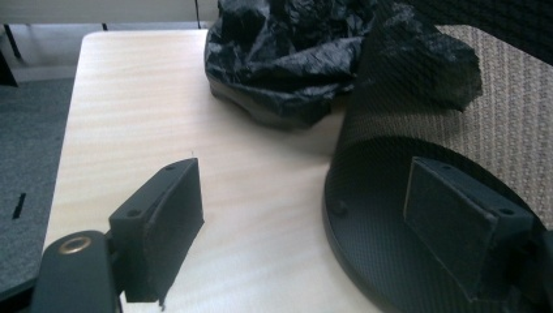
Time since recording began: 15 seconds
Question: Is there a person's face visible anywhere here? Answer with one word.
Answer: No

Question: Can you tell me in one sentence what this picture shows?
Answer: A gripper's two dark fingers reach over a light wooden table, with one finger in front of a black mesh container and a crumpled black plastic bag lying behind.

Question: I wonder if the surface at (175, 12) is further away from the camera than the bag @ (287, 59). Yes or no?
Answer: Yes.

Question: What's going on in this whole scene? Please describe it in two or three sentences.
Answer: A pale wood-grain tabletop holds a crumpled black plastic bag and a black mesh container that looks tipped on its side. Two dark gripper fingers come in from the bottom of the view, the right one overlapping the container. Grey carpet is visible on the floor to the left.

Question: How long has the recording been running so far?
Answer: The recording has been running for 15 seconds.

